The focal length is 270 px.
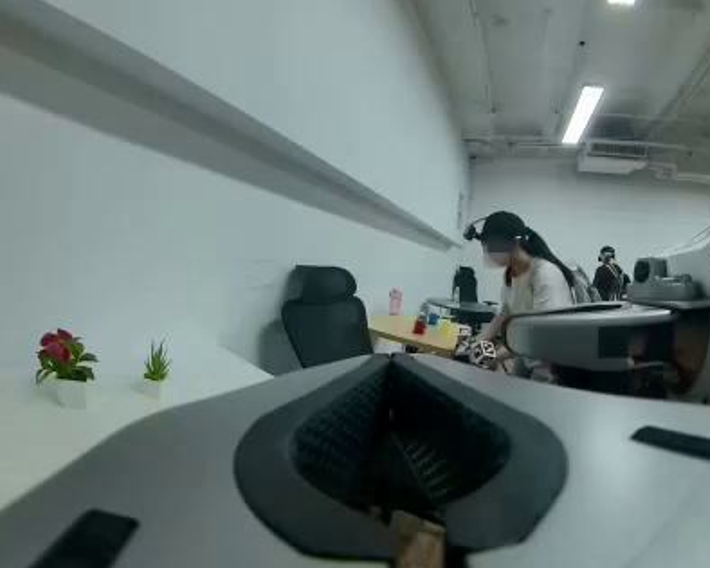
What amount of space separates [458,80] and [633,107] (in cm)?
233.5

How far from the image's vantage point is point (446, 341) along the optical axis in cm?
140.4

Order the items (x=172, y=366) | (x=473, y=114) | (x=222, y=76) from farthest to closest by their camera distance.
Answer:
(x=473, y=114) → (x=172, y=366) → (x=222, y=76)

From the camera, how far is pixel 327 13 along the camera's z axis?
2.343 feet

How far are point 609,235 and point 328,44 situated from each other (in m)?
4.493

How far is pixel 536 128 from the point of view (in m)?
2.753

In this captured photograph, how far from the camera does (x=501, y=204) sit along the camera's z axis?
365.9 centimetres

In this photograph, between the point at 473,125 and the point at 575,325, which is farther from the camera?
the point at 473,125

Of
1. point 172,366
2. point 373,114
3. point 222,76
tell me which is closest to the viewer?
point 222,76

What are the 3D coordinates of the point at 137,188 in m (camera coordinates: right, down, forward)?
(-0.552, -0.210, 0.570)

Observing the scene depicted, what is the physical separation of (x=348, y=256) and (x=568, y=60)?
9.126ft

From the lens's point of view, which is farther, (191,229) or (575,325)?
(191,229)

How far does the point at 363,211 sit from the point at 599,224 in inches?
154.00

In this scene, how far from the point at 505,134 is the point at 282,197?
360.9 cm

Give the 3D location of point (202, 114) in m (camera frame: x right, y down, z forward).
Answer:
(-0.454, -0.460, 0.639)

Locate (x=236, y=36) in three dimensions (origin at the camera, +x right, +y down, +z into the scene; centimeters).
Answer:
(-33.2, -61.2, 50.3)

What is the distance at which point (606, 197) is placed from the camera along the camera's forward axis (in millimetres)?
2940

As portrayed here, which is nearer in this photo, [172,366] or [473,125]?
[172,366]

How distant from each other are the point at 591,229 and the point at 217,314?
4606mm

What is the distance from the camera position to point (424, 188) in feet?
6.384

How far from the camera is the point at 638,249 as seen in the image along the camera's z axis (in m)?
2.808

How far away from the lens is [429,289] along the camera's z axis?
115.34 inches

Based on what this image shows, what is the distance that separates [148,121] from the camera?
531mm
